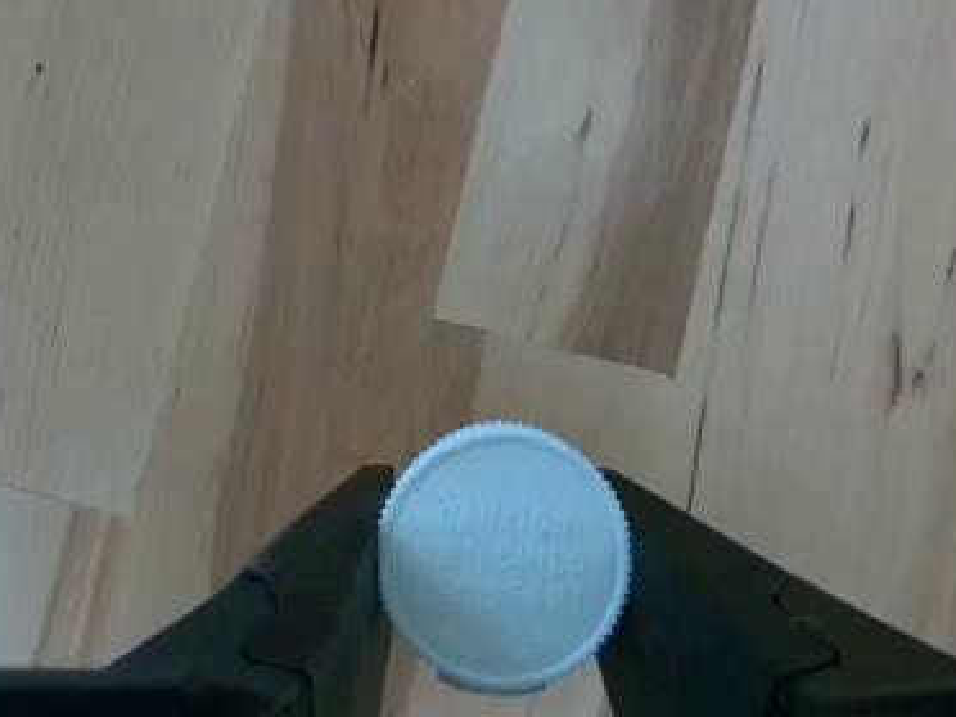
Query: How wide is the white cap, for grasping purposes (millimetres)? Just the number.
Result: 26
